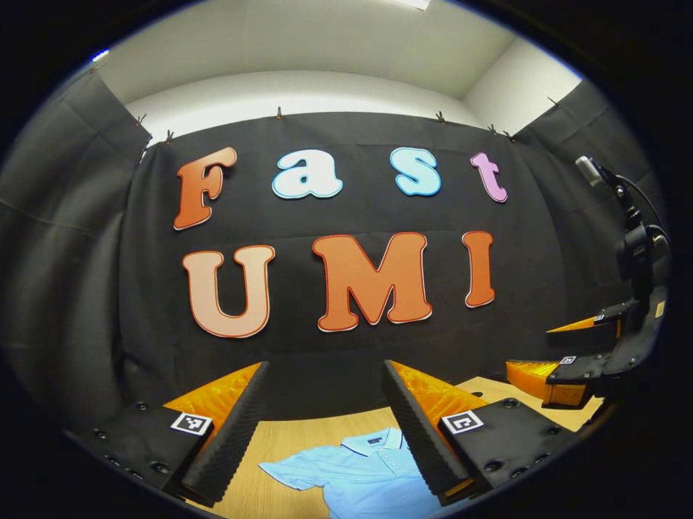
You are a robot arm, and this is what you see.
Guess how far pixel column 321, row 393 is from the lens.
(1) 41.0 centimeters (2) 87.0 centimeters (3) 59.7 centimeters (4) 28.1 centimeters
3
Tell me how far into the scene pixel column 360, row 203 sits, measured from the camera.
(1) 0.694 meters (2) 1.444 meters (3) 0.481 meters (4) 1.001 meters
1
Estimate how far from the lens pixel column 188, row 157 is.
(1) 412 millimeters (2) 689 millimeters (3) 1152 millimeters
2
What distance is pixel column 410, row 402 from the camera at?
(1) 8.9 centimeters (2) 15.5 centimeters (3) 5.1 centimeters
1
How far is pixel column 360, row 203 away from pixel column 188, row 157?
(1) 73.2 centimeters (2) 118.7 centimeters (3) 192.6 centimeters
1
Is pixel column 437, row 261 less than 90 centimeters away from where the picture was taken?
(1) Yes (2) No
1
